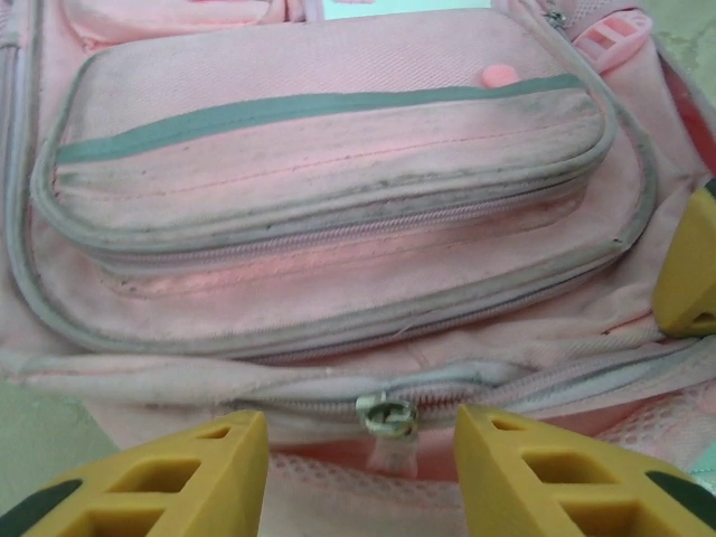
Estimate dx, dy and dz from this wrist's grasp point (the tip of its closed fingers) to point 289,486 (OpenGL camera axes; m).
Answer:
(-0.016, -0.018, -0.010)

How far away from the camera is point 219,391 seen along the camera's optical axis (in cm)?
10.3

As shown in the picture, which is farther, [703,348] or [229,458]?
[703,348]

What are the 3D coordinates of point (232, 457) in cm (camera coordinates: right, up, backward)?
(-2.0, -3.1, -7.1)

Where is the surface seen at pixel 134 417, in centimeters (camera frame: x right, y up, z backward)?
(-5.8, -4.0, -11.5)

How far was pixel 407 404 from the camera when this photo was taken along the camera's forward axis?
0.108m

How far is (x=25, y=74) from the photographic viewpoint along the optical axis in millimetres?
196

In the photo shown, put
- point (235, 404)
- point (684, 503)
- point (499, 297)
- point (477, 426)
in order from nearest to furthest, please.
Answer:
point (684, 503), point (477, 426), point (235, 404), point (499, 297)

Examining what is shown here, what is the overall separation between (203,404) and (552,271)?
0.121 m

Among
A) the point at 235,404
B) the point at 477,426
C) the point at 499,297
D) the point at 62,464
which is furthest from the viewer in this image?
the point at 62,464

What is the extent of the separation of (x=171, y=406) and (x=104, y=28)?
8.33 inches

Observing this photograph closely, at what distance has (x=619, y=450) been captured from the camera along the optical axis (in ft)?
0.229

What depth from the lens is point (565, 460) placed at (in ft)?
0.236

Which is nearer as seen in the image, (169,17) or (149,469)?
(149,469)

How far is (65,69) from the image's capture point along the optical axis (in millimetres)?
208

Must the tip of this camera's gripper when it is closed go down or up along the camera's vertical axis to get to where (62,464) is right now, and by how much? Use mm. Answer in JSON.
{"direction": "down", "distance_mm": 57}

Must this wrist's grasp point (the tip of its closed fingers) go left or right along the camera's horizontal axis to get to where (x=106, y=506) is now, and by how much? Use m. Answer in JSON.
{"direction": "left", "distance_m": 0.035}

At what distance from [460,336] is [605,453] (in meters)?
0.080

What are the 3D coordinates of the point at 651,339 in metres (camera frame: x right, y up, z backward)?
(0.088, -0.022, -0.127)

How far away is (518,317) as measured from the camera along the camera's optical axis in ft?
0.504

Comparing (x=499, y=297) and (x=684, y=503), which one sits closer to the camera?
(x=684, y=503)

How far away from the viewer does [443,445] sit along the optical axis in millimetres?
113

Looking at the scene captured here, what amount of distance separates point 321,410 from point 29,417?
18.3 centimetres

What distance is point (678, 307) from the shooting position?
0.394 feet

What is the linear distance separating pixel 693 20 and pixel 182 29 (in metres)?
0.459

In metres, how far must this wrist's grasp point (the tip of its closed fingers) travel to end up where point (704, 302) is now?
0.095

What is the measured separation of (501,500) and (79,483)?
2.48 inches
